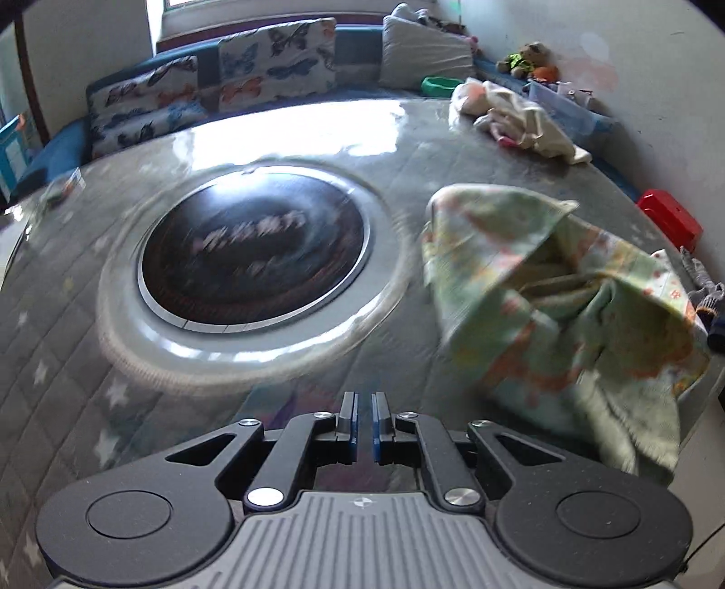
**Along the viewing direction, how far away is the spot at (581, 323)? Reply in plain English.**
21.5 cm or so.

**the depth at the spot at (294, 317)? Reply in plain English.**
About 24.6 cm from the camera.

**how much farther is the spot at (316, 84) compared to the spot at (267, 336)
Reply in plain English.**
Approximately 115.3 cm.

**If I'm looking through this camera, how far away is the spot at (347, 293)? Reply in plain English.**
The camera is 26.2 cm from the spot at (347, 293).

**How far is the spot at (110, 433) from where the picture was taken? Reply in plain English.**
Roughly 17.5 cm from the viewpoint.

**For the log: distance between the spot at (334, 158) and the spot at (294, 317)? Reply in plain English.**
I get 24.6 cm.

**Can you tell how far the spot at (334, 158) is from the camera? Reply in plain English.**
Estimated at 38.8 cm.

